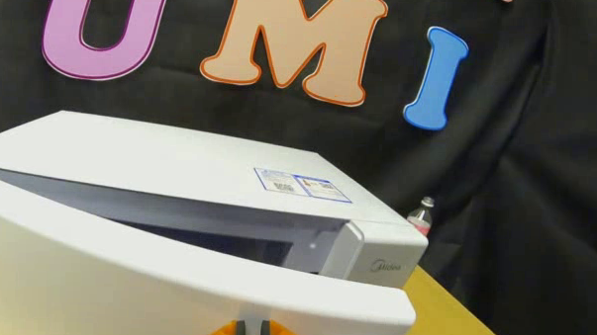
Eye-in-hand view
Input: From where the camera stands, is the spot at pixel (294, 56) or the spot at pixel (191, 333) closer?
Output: the spot at pixel (191, 333)
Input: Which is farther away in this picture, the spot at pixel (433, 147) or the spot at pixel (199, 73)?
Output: the spot at pixel (433, 147)
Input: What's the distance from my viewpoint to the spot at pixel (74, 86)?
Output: 0.491m
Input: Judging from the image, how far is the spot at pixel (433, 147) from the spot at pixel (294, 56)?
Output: 0.416m
